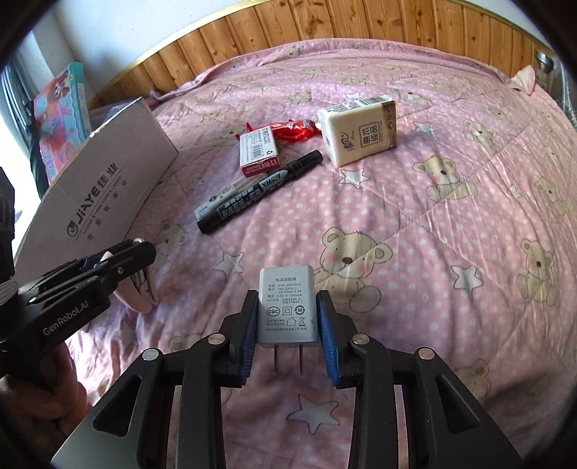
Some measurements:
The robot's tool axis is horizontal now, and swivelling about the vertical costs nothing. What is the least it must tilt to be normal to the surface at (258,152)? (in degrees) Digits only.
89
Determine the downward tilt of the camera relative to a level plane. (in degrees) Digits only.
54
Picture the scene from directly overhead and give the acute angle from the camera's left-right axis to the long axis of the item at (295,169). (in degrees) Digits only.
30
